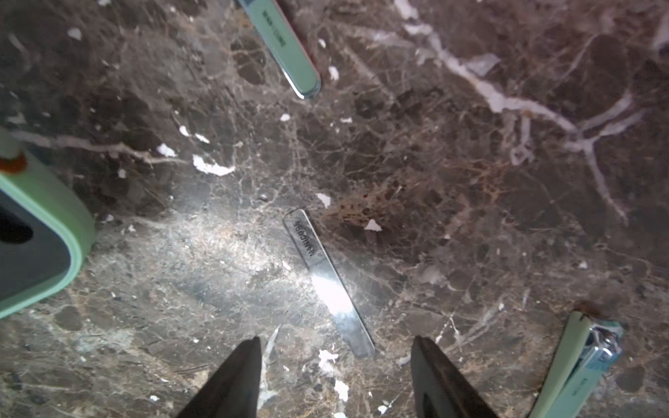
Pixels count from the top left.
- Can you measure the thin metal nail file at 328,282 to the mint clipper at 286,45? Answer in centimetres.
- 10.9 centimetres
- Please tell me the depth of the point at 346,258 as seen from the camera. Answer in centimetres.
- 13.4 centimetres
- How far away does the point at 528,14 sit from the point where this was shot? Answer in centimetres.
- 10.8 centimetres
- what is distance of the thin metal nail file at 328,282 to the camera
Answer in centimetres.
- 13.7 centimetres
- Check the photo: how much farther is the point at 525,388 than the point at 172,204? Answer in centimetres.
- 2.1 centimetres
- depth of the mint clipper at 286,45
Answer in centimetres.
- 10.6 centimetres
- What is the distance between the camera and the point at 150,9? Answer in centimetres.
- 11.0 centimetres
